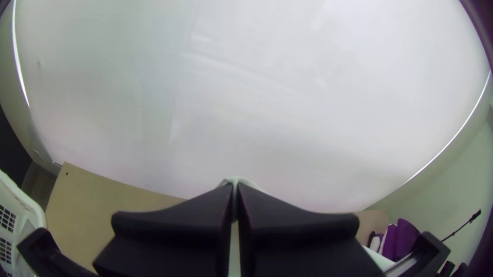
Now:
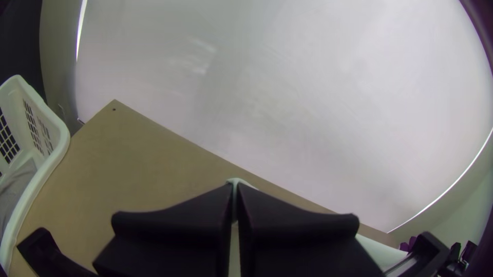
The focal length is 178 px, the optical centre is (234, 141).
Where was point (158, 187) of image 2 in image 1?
hidden
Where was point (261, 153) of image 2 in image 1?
[217, 166]
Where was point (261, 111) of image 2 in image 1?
[201, 130]
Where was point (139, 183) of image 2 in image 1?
[104, 241]
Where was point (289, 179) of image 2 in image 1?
[255, 181]
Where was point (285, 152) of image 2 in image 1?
[241, 161]
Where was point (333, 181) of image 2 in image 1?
[303, 174]
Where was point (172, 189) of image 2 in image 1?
hidden
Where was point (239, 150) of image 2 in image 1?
[194, 167]
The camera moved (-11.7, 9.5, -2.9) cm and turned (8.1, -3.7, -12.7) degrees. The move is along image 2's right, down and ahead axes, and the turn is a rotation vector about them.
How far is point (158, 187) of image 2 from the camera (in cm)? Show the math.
In image 1: hidden, so can't triangulate
Estimated depth ≈ 25.6 cm
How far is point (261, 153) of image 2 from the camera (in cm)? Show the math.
In image 1: (217, 166)
Lens distortion: small
With the camera's turn undone = (217, 166) rotated by (-8.1, 3.7, 12.7) degrees = (220, 189)
Disparity in x = 220 - 261 = -41 px
Pixels from centre = 220 - 234 = -14 px
Depth = (focal length × move right - pixels from centre × move ahead) / disparity = (178 × (-11.7) - (-14) × (-2.9)) / (-41) = (-2082.6 - 40.6) / (-41) = -2123.2 / (-41) = 51.8 cm
